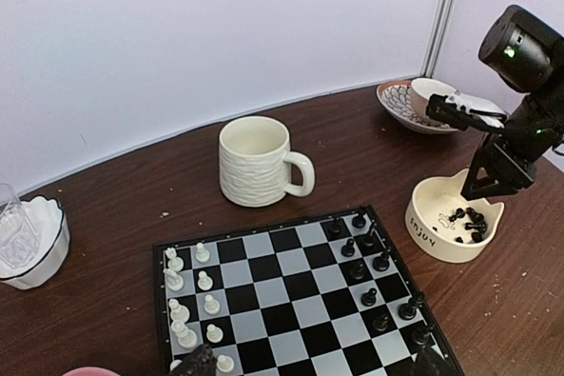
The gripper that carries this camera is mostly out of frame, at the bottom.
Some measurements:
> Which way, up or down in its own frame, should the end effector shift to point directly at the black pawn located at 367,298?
Down.
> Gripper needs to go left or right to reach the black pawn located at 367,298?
Right.
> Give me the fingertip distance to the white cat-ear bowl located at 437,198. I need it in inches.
About 16.1 inches.
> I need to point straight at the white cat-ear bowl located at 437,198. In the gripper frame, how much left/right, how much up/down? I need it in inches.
Right by 7.2 inches, then down by 4.0 inches.
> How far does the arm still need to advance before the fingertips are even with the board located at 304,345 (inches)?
About 5.5 inches.
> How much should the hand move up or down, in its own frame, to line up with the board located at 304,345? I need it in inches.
Down by 6.3 inches.
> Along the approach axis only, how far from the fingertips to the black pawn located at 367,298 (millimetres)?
About 185 millimetres.
